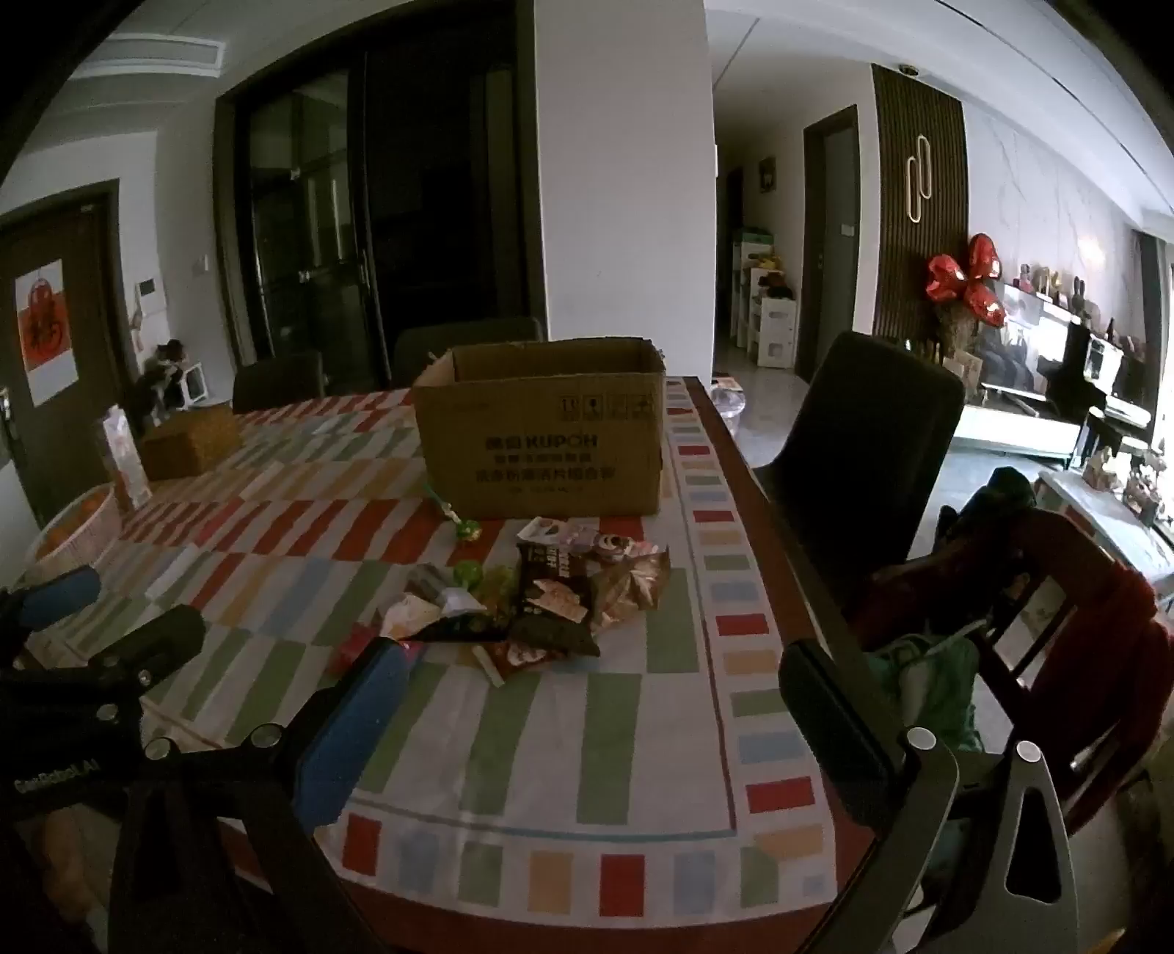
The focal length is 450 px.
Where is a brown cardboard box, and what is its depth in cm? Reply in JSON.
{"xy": [536, 428], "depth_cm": 40.1}
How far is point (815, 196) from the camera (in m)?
2.566
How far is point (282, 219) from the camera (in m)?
1.355
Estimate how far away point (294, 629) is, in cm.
32.9
